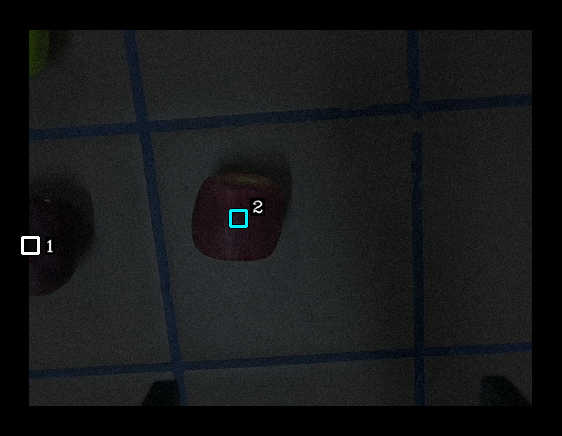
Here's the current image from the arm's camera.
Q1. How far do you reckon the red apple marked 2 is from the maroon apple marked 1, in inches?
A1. 6.8

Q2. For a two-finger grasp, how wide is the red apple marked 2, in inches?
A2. 2.9

